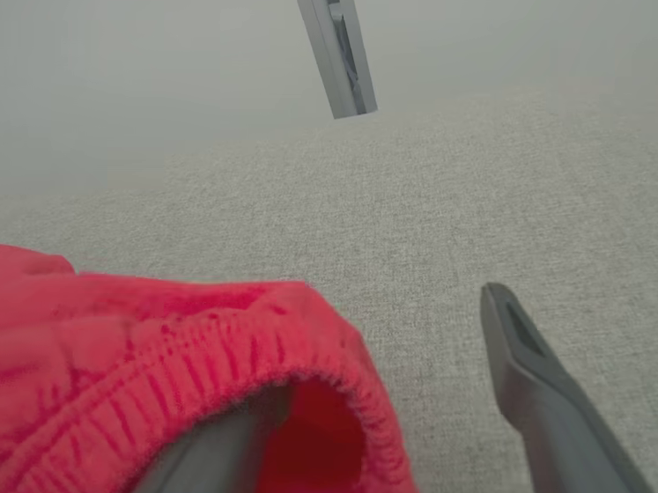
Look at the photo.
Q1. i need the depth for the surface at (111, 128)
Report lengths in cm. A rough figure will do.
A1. Estimated at 72 centimetres.

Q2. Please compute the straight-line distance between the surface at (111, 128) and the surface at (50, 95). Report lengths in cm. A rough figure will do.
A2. My estimate is 9 centimetres.

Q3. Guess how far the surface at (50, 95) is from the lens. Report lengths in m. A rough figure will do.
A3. Roughly 0.70 metres from the viewpoint.

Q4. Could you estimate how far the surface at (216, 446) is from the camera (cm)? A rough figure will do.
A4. Around 7 centimetres.

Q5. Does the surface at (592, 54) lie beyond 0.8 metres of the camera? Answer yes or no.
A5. No.

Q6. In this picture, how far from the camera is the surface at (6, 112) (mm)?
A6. The surface at (6, 112) sits about 722 millimetres away.

